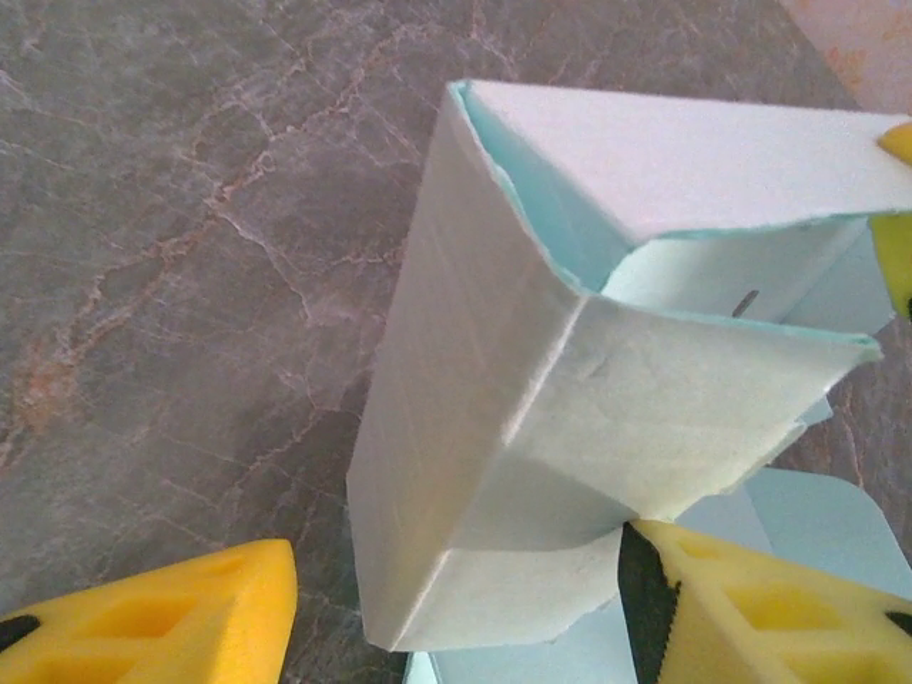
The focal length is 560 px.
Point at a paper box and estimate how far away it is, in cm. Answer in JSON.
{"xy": [485, 429], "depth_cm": 7.1}
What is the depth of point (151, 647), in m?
0.059
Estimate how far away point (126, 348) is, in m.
0.130
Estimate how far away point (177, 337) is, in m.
0.136
